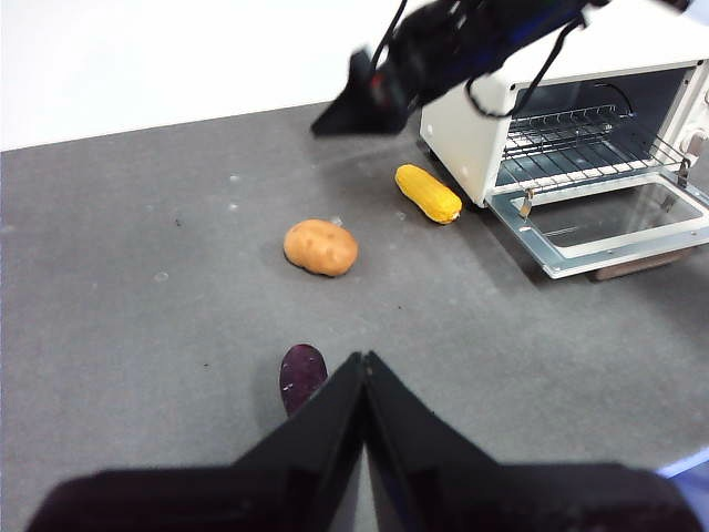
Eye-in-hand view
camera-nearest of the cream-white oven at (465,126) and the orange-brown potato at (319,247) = the orange-brown potato
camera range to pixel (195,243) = 25.3 inches
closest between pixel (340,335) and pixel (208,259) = pixel (340,335)
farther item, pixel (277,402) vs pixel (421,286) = pixel (421,286)
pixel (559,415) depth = 18.6 inches
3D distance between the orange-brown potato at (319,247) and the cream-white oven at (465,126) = 10.1 inches
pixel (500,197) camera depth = 25.4 inches
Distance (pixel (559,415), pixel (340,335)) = 8.9 inches
